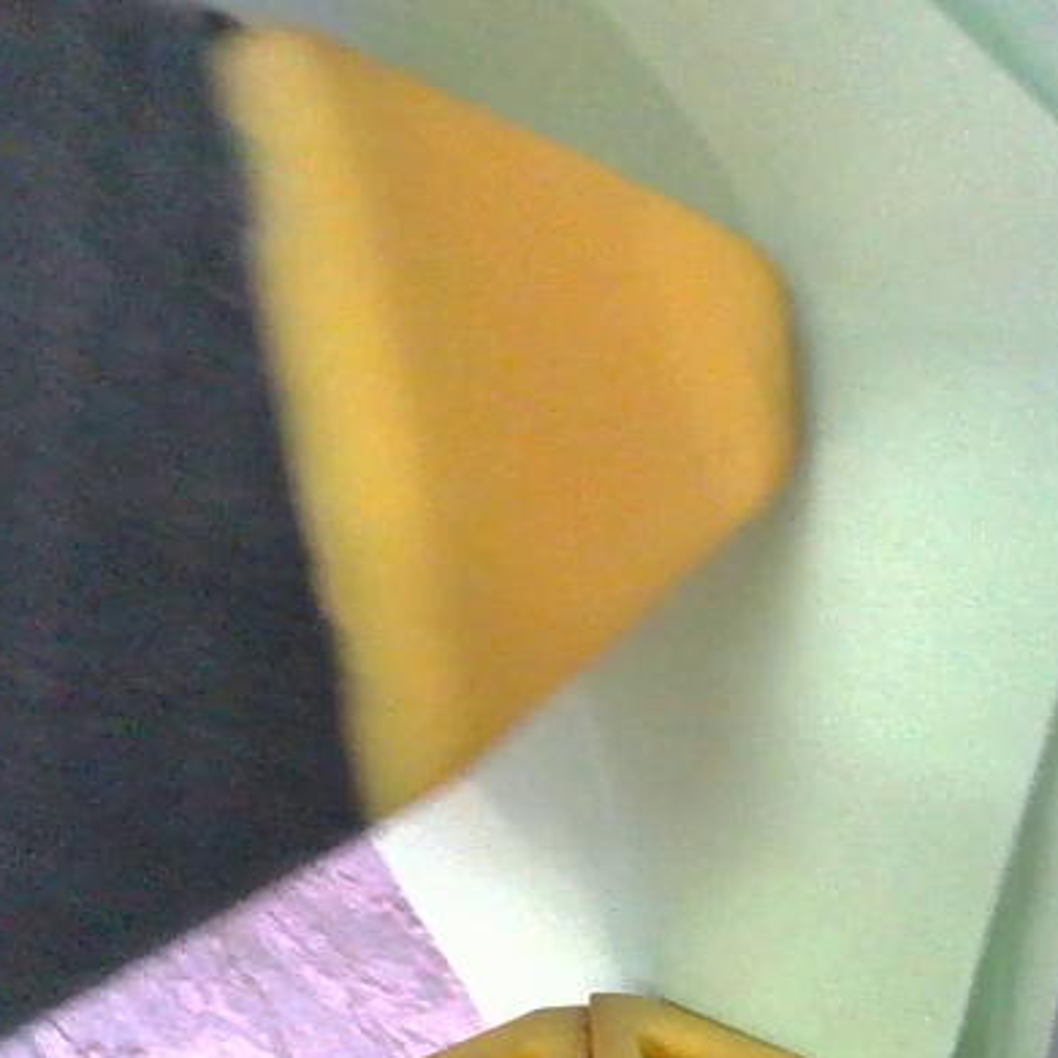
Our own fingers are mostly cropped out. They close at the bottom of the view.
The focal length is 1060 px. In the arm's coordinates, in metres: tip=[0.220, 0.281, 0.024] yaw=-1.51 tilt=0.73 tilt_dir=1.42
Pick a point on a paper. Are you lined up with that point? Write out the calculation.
Paper: pixel (769, 820)
Spot straight below the gripper: (644, 1013)
Error right in the image ≈ 0.012 m
Error up in the image ≈ 0.023 m
Image right, in the arm's axes = (cos(yaw), sin(yaw)) = (cos(-1.51), sin(-1.51)) = (0.061, -0.998)
Image up, in the arm's axes = (-sin(yaw), cos(yaw)) = (0.998, 0.061)
Move = error right × image right + error up × image up = 0.012 × (0.061, -0.998) + 0.023 × (0.998, 0.061) = (0.024, -0.011) m
New position = tip + move = (0.220, 0.281) + (0.024, -0.011) = (0.244, 0.270) m
Distance to move = √(0.024² + (-0.011)²) = 0.026 m
Lined up (within 0.02 m)? 0.026 ≥ 0.02, so no
